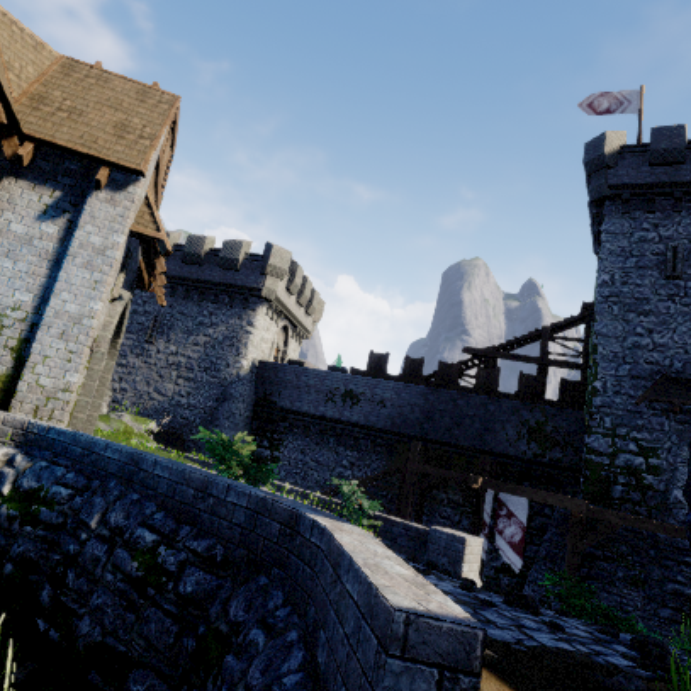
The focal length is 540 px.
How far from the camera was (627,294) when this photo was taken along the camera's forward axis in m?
25.1

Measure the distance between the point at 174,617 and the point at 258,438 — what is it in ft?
88.3

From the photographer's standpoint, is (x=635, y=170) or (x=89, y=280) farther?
(x=635, y=170)

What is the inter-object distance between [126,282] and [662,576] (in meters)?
21.4

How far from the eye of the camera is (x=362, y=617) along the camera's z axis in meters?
3.06

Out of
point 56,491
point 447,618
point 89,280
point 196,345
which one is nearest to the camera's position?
point 447,618

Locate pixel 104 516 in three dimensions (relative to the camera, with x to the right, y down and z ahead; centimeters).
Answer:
(-306, 213, 687)

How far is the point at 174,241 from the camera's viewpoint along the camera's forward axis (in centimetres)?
3361

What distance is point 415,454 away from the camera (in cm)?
2554

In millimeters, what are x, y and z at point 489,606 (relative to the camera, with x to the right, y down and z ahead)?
(1538, 2820, 6433)

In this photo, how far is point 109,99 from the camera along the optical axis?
12073 mm

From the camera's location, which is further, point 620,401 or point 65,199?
point 620,401

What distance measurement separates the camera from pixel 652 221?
2538 cm

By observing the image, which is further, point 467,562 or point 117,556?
point 467,562

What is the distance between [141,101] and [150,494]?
1012 centimetres

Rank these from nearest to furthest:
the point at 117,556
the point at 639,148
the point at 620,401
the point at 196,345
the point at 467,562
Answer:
the point at 117,556 → the point at 467,562 → the point at 620,401 → the point at 639,148 → the point at 196,345

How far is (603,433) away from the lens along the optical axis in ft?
79.3

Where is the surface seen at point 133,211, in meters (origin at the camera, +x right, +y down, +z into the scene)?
(-4.58, -2.89, 11.08)

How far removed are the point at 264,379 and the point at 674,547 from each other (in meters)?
20.7

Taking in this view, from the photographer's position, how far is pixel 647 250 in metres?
25.2

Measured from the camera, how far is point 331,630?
367cm

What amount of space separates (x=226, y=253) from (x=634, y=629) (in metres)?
27.6

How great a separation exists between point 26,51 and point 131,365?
23.3 m
